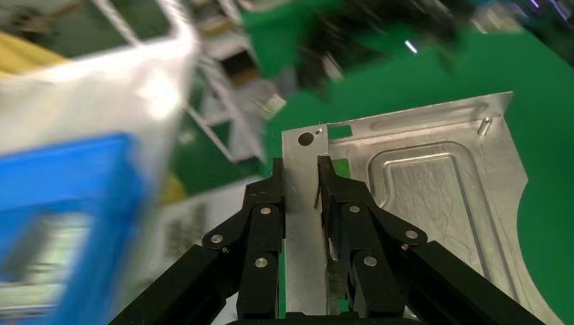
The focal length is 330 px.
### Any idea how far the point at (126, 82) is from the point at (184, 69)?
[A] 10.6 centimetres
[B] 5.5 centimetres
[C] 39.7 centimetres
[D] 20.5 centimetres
[A]

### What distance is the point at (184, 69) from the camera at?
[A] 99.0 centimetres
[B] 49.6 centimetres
[B]

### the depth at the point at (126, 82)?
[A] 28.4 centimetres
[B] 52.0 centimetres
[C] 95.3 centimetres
[B]

